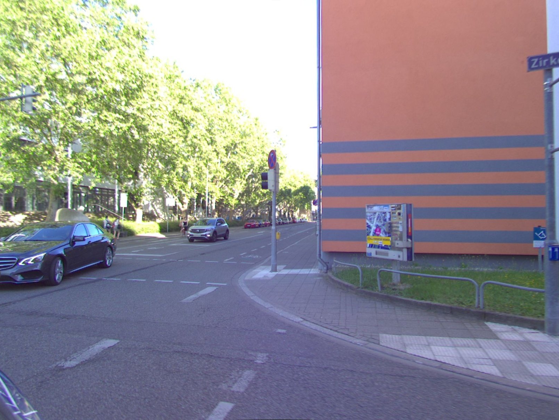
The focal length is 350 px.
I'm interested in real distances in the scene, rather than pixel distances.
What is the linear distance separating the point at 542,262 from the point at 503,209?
1497 millimetres

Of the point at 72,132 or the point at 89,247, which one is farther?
the point at 72,132

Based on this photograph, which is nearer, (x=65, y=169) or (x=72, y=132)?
(x=72, y=132)

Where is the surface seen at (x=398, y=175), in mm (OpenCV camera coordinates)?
(3020, -863, 8892)

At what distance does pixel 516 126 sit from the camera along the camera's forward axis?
27.6ft

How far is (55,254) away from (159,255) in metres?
7.39

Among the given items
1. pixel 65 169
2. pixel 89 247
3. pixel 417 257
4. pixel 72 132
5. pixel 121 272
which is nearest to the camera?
pixel 417 257

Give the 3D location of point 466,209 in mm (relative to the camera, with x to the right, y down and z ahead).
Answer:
(4601, -21, 8570)

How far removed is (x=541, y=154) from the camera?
8.33m

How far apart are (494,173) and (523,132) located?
3.77 ft

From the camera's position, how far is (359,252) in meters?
9.00

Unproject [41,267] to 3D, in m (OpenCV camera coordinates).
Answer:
(-5.38, 1.27, 7.86)

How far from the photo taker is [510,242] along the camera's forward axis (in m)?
8.38

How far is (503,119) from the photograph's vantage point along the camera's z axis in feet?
27.9

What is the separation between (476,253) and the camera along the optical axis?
27.9 ft

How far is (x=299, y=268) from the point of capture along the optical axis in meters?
11.1

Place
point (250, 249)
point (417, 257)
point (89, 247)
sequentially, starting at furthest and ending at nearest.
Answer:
point (250, 249), point (89, 247), point (417, 257)

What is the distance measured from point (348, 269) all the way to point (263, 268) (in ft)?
11.9

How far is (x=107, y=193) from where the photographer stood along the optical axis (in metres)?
51.7

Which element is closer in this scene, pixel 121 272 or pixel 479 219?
pixel 479 219

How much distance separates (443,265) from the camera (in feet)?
28.9

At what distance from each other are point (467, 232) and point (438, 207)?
88cm

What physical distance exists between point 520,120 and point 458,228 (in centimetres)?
291
